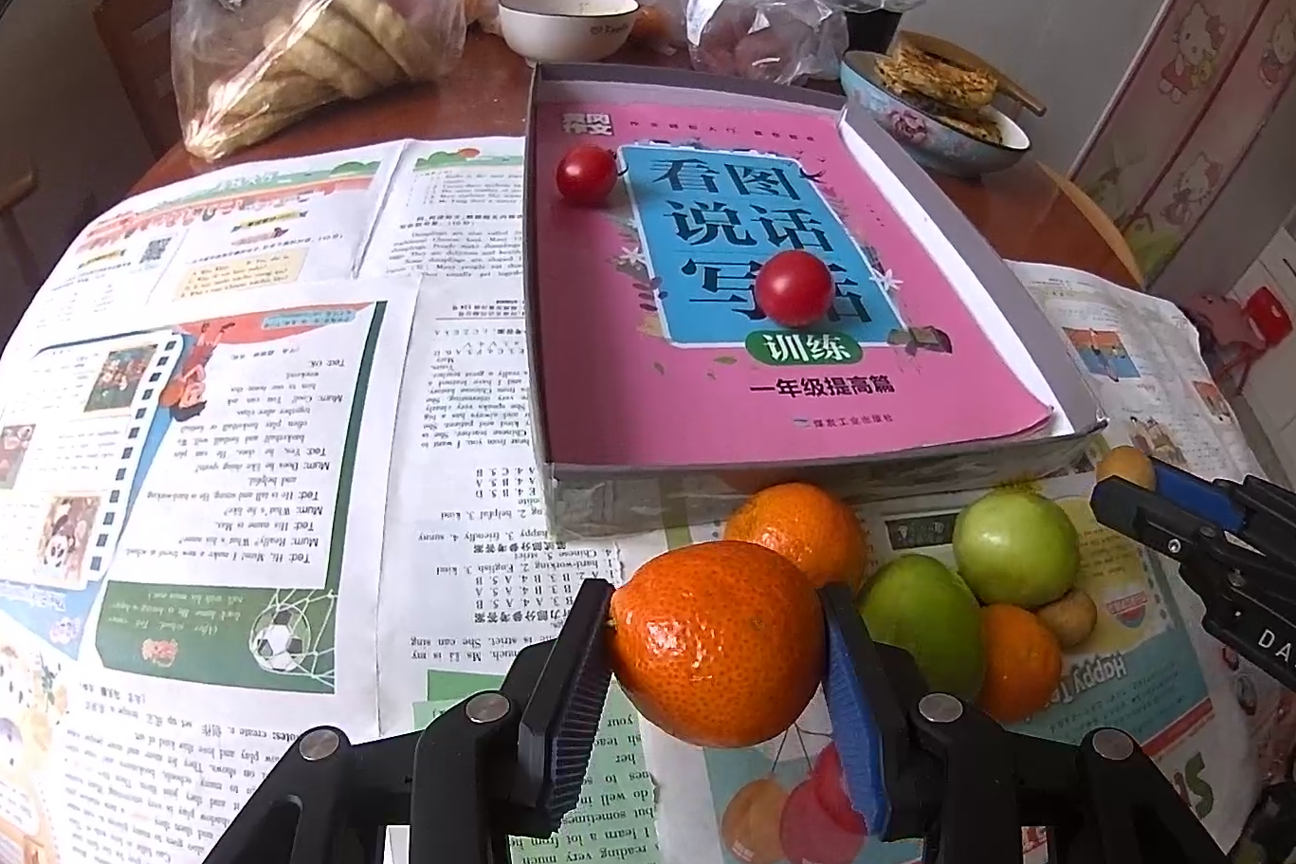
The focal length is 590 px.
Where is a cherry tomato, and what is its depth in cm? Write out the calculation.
Position in the image: (793, 285)
Edge pixels: (767, 261), (822, 316)
Size in the image = √((822 − 767)² + (316 − 261)²) = 78 px
Real size ≈ 3.1 cm
Depth = focal length × real size ÷ size in the image = 590 × 3.1 ÷ 78 = 23.4 cm
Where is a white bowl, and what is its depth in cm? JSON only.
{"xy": [545, 25], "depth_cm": 33.0}
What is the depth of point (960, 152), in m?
0.388
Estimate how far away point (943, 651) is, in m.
0.136
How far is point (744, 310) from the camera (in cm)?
23.9
